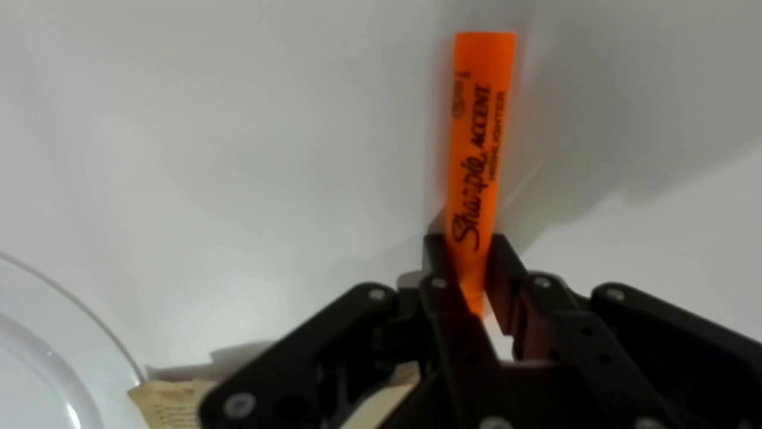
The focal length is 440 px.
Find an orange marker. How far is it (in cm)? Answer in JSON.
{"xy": [483, 48], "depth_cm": 12.7}
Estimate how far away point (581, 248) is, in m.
0.166
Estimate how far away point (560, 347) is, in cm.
9.3
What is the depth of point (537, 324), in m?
0.108
